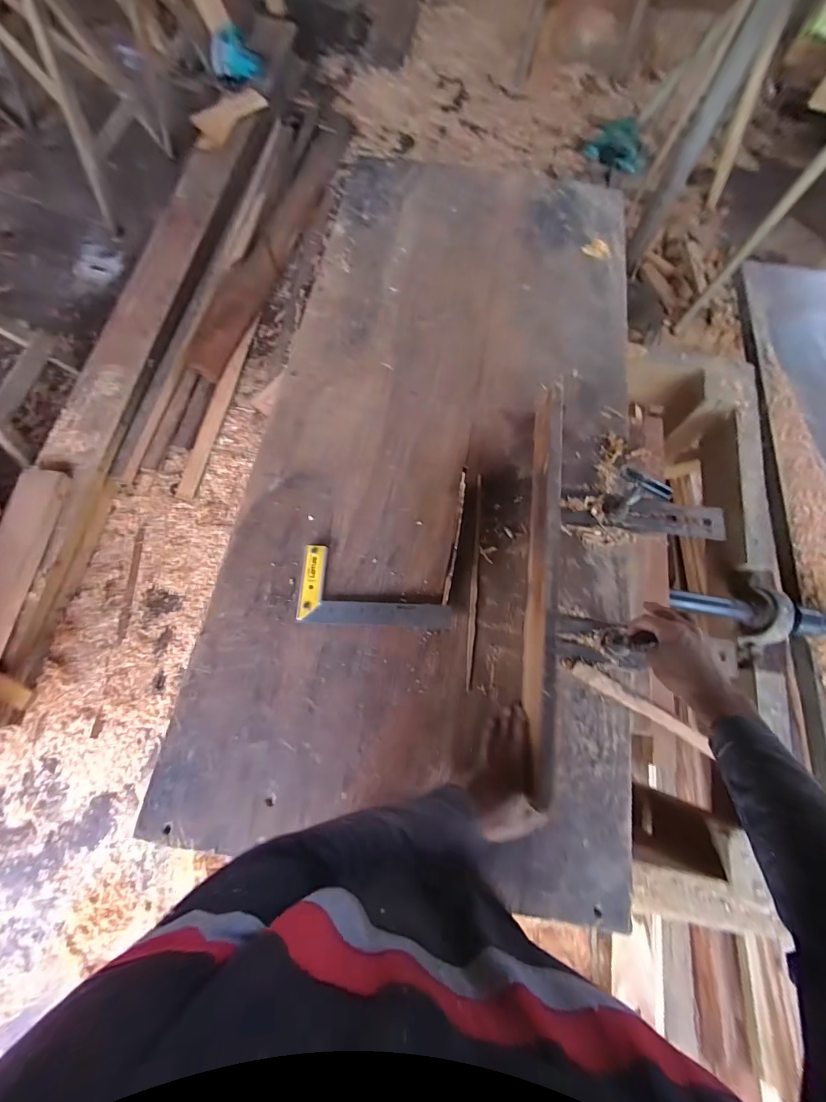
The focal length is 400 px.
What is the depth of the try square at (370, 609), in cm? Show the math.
Edge pixels: (297, 599), (451, 608)
Actual span ≈ 26.2 cm
Span in pixels = √((451 - 297)² + (608 - 599)²) = 154 px
Distance from the camera = focal length · actual span / span in pixels = 400 · 26.2 / 154 = 68.1 cm
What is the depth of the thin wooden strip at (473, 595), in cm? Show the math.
Edge pixels: (480, 476), (467, 690)
Actual span ≈ 37.3 cm
Span in pixels = √((480 - 467)² + (690 - 476)²) = 214 px
Distance from the camera = focal length · actual span / span in pixels = 400 · 37.3 / 214 = 69.7 cm
